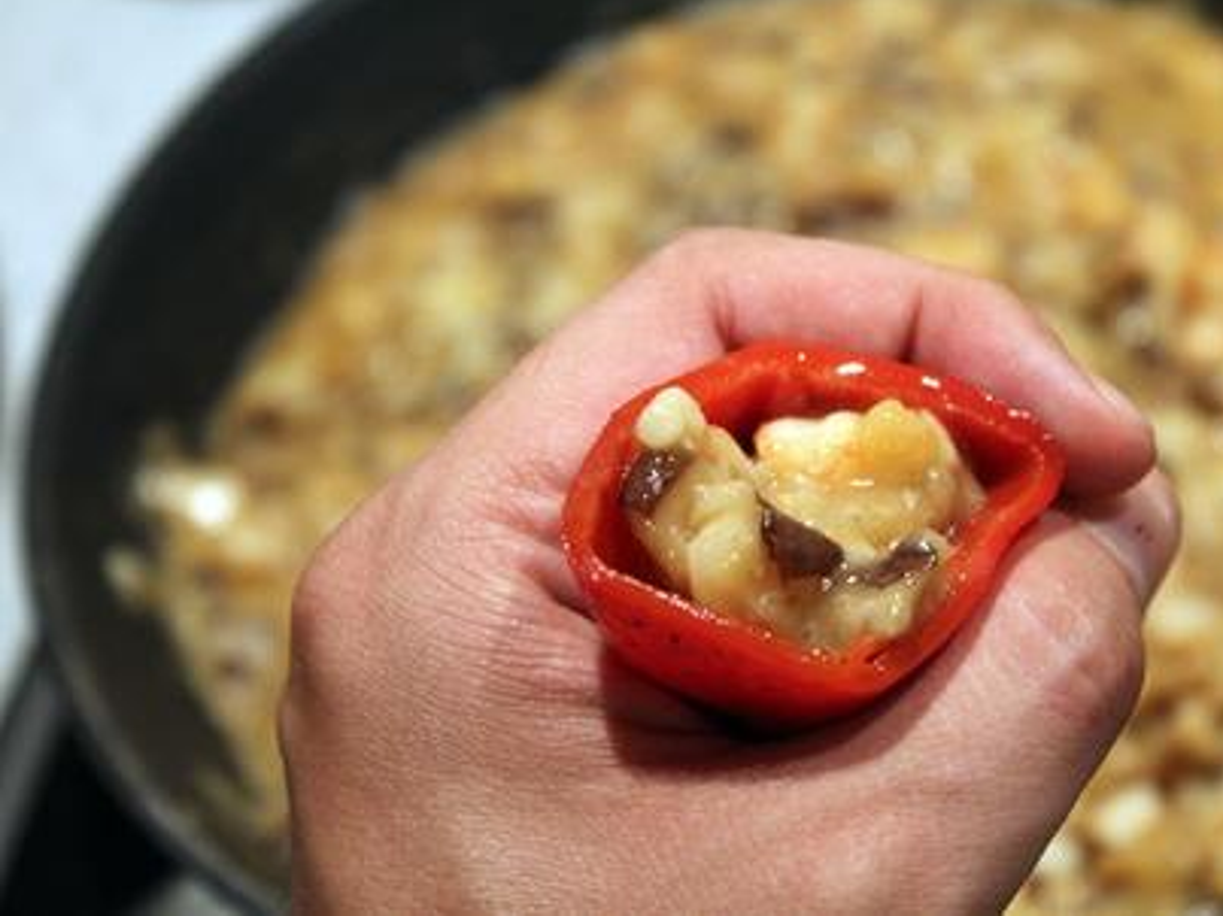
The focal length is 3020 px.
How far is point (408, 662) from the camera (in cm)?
33.3
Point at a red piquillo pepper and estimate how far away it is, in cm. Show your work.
Position in the image: (763, 653)
Edge pixels: (593, 611), (1048, 435)
Apparent size = sqrt((1048 - 593)^2 + (611 - 435)^2) = 488 px
Physical size: about 5.1 cm
Depth = focal length * physical size / apparent size = 3020 * 5.1 / 488 = 31.6 cm
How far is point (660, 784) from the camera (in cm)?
31.7
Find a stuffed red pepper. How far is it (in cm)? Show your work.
Position in the image: (799, 526)
Edge pixels: (581, 574), (1060, 465)
Apparent size = sqrt((1060 - 581)^2 + (574 - 465)^2) = 491 px
Physical size: about 5.2 cm
Depth = focal length * physical size / apparent size = 3020 * 5.2 / 491 = 32.0 cm
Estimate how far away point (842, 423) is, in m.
0.324
